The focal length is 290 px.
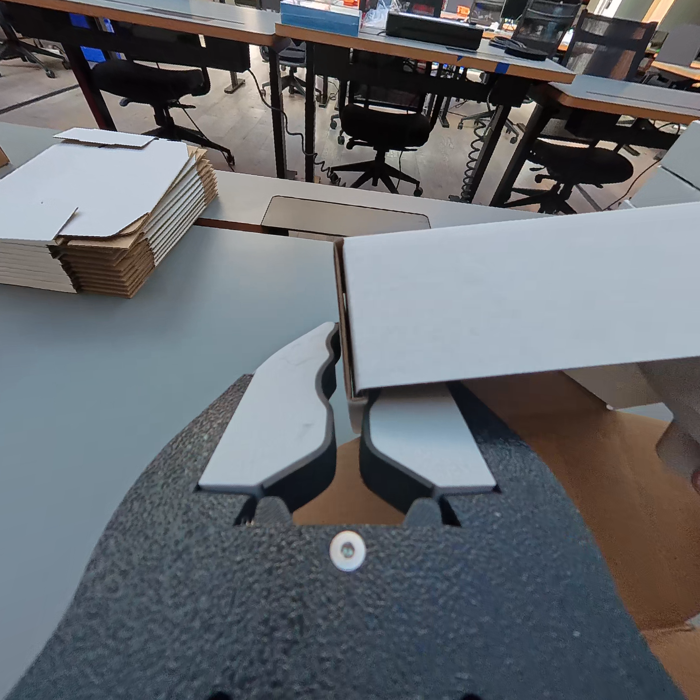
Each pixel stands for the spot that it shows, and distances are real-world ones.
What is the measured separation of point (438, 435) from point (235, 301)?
0.964 feet

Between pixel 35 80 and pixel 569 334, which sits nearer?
pixel 569 334

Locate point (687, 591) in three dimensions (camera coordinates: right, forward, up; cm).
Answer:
(17.0, 14.8, -12.2)

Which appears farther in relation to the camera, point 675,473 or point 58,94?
point 58,94

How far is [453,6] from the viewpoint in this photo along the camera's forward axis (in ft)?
14.227

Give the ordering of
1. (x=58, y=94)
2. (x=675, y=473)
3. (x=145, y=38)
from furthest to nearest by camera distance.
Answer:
(x=58, y=94) > (x=145, y=38) > (x=675, y=473)

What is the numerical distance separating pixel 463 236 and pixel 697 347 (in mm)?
64

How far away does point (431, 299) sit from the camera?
0.274ft

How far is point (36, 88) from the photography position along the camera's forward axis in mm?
2664

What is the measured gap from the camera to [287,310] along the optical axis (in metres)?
0.319

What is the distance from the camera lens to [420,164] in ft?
8.467

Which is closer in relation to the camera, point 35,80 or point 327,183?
point 327,183

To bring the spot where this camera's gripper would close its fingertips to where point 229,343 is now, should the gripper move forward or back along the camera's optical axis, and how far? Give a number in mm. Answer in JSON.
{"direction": "forward", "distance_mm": 139}

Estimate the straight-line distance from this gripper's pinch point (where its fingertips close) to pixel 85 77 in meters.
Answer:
2.437

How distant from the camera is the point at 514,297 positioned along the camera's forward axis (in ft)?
0.270

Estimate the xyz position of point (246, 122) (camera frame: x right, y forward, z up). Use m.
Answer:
(-0.962, 2.733, 2.119)

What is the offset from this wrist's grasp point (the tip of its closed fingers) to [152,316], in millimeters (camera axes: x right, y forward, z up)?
(-196, 149, 22)

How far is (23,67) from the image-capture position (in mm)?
2950

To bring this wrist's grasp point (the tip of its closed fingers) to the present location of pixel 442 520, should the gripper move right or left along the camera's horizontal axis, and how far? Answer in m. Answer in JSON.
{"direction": "right", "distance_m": 0.019}

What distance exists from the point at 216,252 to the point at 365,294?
1.134 ft

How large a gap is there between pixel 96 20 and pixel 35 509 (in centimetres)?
207.3

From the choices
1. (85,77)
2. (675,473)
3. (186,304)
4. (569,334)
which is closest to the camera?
(569,334)

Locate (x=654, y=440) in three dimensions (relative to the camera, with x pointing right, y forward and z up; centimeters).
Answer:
(16.1, 15.5, -4.8)

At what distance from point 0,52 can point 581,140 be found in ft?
16.631

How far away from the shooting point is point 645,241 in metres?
0.086

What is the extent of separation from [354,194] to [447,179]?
7.873 feet

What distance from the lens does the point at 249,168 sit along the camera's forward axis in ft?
6.997
